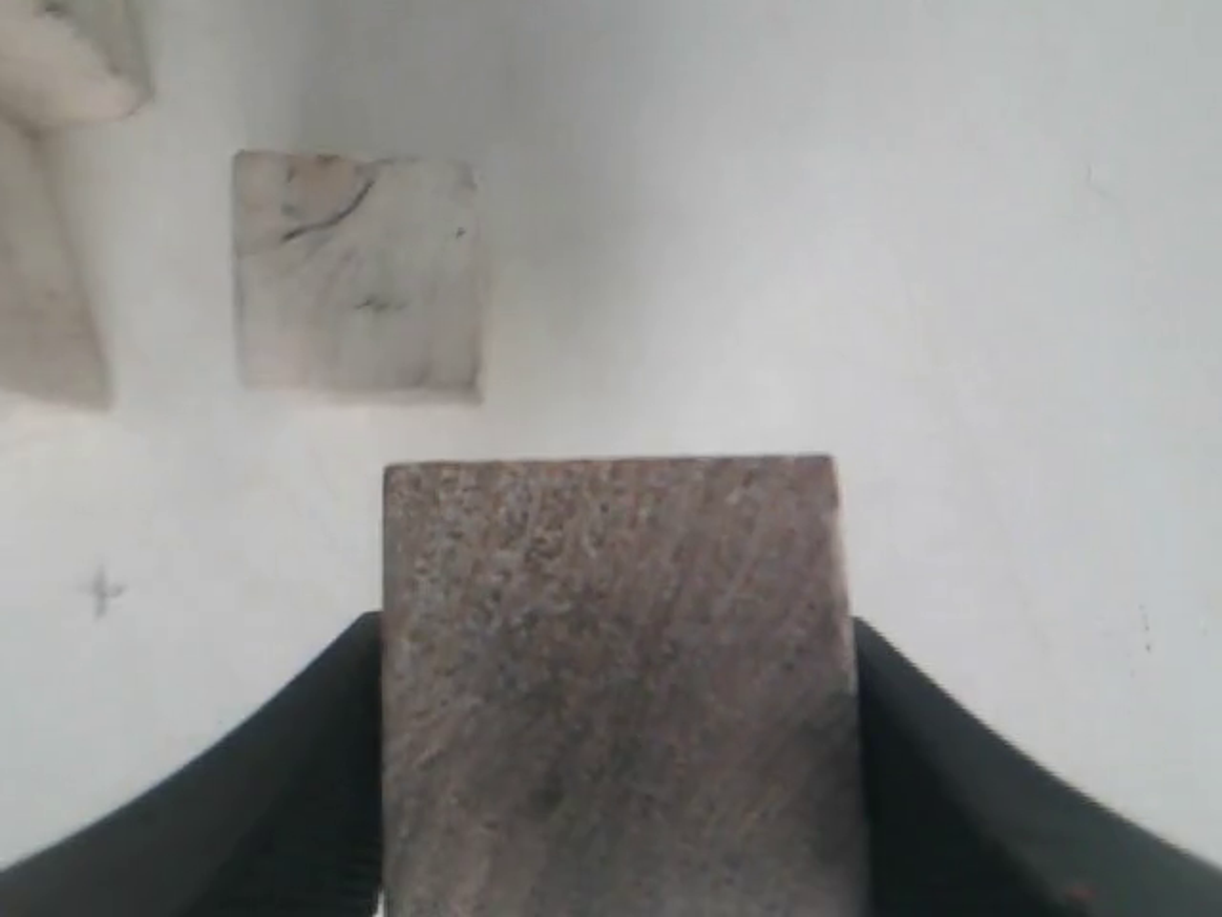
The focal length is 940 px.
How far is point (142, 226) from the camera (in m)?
0.187
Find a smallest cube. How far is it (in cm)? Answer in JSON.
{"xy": [358, 270], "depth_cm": 15.3}
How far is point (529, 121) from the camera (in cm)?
19.7
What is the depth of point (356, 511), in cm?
18.9
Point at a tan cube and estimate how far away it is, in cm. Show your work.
Position in the image: (611, 671)
Edges: (382, 685), (856, 685)
Apparent size = 856 - 382 = 474 px
Actual size: about 4.6 cm
Depth = focal length * actual size / apparent size = 940 * 4.6 / 474 = 9.1 cm
